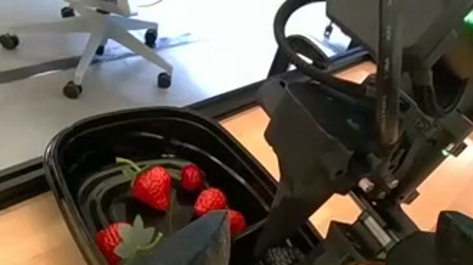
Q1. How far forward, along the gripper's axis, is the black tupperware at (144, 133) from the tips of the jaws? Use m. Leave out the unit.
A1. 0.275

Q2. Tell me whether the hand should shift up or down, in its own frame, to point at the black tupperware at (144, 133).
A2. down

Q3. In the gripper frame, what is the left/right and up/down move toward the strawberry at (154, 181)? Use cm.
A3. left by 11.6, down by 9.4

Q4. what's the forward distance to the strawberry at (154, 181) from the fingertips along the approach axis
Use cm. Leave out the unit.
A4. 24.7

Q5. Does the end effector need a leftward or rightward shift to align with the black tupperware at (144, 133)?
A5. left

